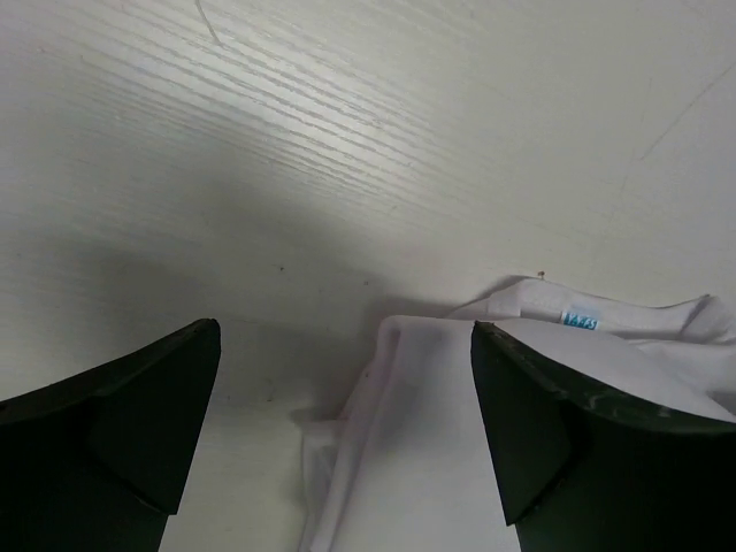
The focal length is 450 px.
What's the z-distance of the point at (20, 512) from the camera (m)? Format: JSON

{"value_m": 0.067}

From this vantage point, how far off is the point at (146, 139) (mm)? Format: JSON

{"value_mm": 159}

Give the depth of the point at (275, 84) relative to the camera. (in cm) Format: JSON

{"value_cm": 16.5}

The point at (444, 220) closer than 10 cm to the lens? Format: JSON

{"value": false}

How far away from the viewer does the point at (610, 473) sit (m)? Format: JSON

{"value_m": 0.065}

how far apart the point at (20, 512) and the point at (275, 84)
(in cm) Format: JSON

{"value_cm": 14.6}

